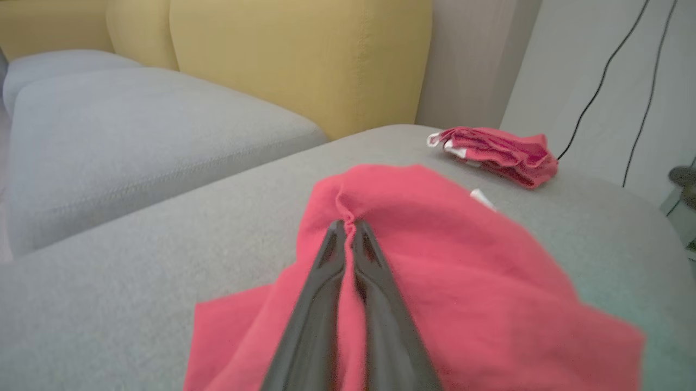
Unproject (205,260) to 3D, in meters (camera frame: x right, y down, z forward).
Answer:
(-0.107, 0.040, 0.196)

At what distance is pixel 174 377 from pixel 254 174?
236 mm

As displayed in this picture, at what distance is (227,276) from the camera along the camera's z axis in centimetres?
18.4

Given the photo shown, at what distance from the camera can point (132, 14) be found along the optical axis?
1352mm

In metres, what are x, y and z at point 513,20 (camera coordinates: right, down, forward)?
(0.390, -0.442, 0.607)

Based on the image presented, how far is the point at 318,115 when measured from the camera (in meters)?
0.683

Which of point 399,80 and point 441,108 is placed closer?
point 399,80

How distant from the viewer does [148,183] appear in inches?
15.49

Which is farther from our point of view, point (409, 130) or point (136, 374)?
point (409, 130)

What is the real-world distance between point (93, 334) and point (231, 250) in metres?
0.092

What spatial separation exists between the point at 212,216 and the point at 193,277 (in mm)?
77

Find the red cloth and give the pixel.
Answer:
(435, 244)

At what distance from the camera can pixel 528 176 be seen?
1.029 feet

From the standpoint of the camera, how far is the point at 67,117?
1.687 feet

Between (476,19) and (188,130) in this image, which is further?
(476,19)

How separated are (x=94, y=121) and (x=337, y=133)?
49.5 cm

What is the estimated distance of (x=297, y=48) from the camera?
651 mm

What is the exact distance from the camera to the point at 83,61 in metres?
1.241
